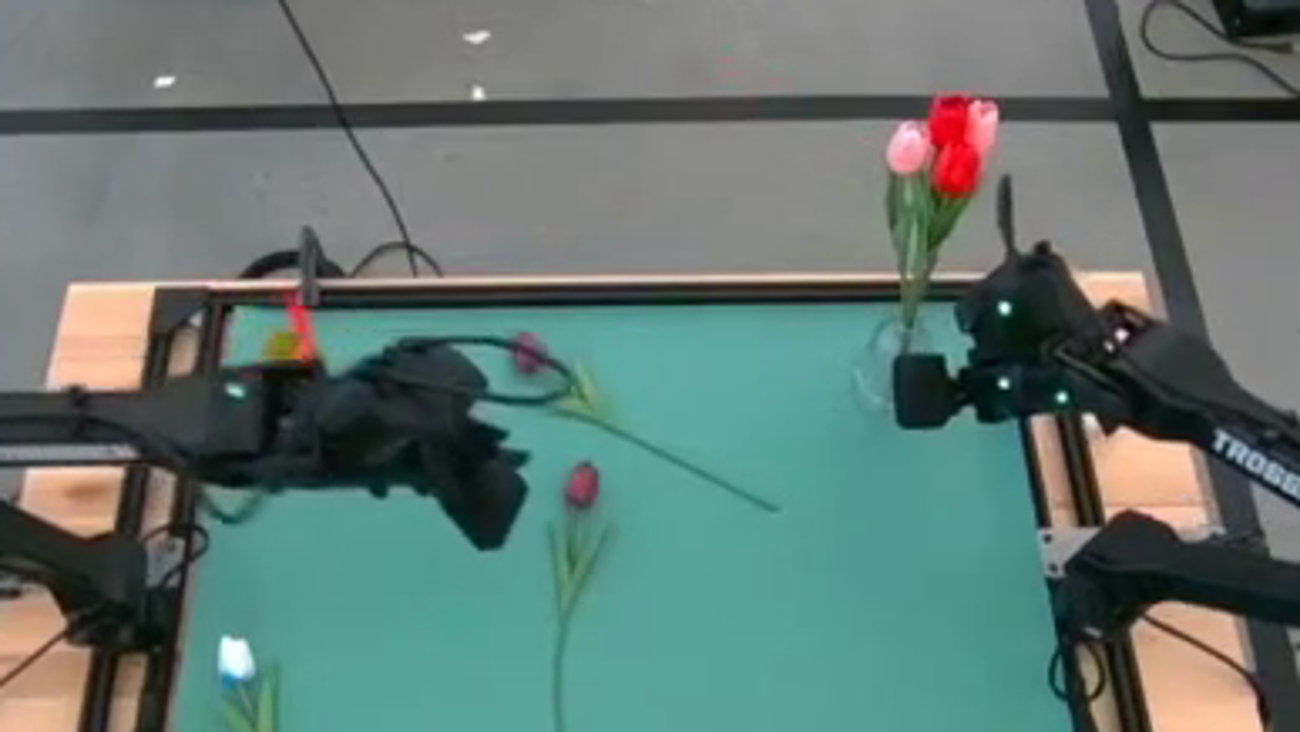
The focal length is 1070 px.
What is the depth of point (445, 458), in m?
0.799
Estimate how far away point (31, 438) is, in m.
0.660
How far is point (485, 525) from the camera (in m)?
0.770
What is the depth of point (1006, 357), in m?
0.884
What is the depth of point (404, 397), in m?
0.685
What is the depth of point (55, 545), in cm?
85.1
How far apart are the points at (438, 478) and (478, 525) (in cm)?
6.0
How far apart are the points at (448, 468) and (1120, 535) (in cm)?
57.7
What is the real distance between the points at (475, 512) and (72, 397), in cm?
27.4
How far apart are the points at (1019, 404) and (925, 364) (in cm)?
8.2
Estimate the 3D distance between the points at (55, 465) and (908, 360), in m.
0.651
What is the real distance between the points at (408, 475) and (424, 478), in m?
0.019
